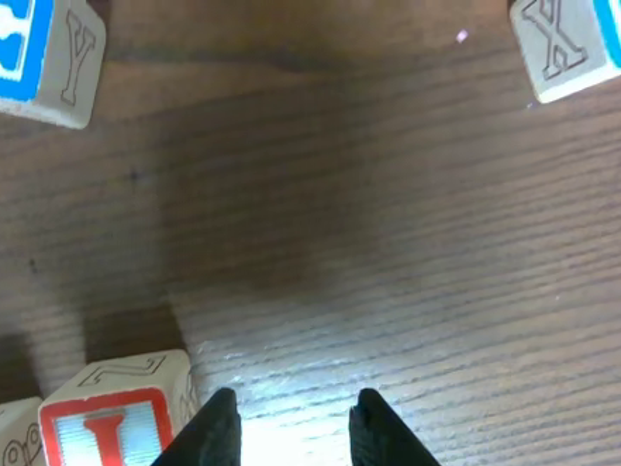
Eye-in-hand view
sideways and vertical correction to aim the gripper at the block at 590,40? Report lengths in centimetres.

7.1 cm right / 7.0 cm up

How much up or down, in gripper terms, separates the jaws' aim from the cube at 9,54? Report lengths in centimetres.

6.8 cm up

With 3 cm more along my pointing direction, would I still be short of the block at 590,40?

yep

By how much should the gripper move forward to bring its tips level with the cube at 9,54? Report lengths in centimetres.

3.4 cm

How far left/right must the TCP travel to sit in line with the cube at 9,54? Report lengths in centimetres.

5.9 cm left

